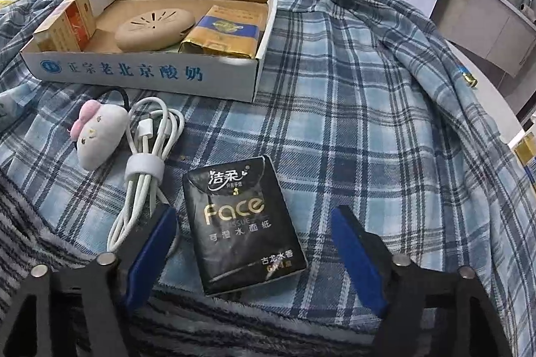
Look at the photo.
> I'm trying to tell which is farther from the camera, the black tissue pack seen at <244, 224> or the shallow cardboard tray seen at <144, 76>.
the shallow cardboard tray
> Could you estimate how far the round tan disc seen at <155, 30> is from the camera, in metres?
approx. 0.196 metres
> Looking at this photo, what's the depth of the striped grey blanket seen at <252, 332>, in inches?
approx. 3.1 inches
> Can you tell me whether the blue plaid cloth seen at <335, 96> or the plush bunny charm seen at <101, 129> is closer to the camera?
the plush bunny charm
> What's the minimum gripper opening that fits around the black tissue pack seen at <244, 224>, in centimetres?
approx. 4.6 centimetres
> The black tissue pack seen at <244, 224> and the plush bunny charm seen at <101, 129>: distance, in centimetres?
approx. 9.8 centimetres
